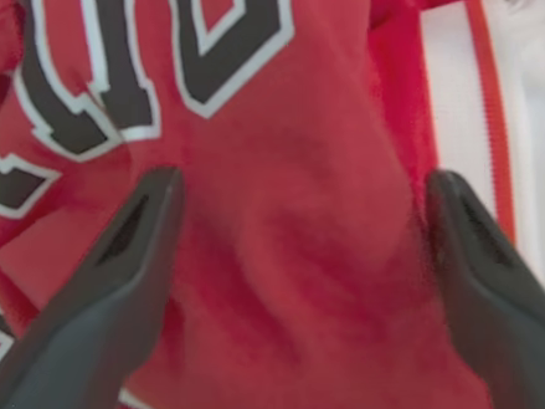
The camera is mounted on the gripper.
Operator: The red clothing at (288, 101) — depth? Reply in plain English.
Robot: 0.101 m, roughly.
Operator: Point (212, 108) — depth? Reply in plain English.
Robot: 0.105 m, roughly.
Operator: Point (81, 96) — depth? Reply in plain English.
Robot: 0.110 m, roughly.
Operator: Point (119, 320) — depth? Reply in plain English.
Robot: 0.080 m, roughly.
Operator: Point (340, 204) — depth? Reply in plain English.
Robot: 0.099 m, roughly.
